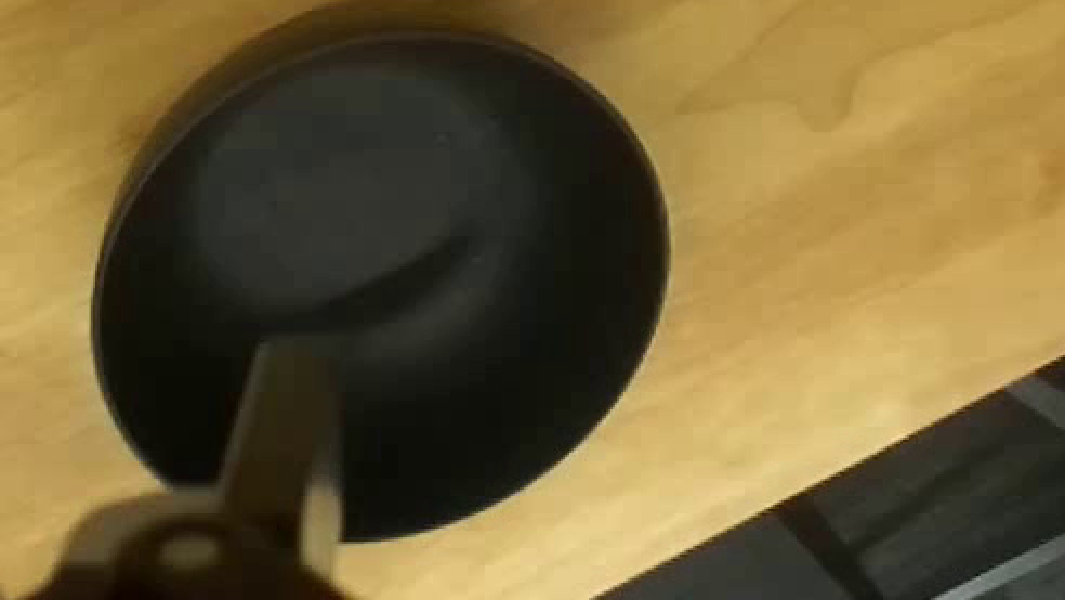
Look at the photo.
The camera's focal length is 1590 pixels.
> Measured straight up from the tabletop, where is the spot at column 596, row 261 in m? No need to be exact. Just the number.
0.04
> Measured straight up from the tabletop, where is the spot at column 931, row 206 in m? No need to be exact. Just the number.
0.00
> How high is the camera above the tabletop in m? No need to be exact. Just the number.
0.44
